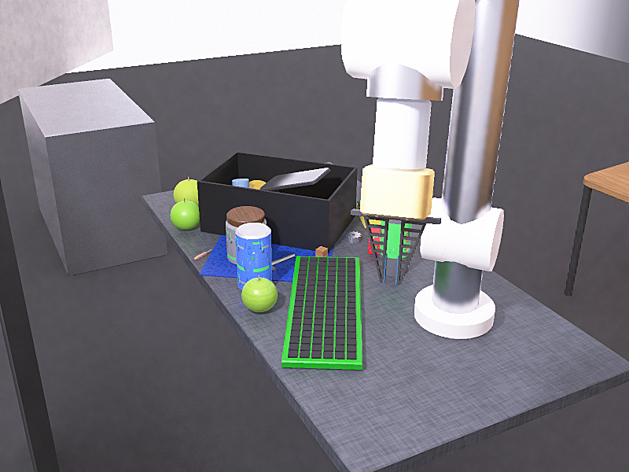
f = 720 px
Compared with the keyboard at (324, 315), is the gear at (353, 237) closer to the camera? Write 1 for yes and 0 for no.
0

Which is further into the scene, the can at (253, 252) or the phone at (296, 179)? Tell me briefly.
That would be the phone.

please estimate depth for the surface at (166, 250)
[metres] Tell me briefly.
2.89 metres.

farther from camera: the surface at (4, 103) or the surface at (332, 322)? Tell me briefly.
Farther: the surface at (4, 103)

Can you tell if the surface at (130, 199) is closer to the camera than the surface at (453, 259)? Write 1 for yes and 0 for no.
0

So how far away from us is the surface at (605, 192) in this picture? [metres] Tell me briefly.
Roughly 2.38 metres.

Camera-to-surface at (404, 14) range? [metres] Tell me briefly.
The surface at (404, 14) sits about 0.72 metres away.

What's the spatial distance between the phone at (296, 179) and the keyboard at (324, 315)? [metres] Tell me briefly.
Roughly 0.40 metres in a straight line.

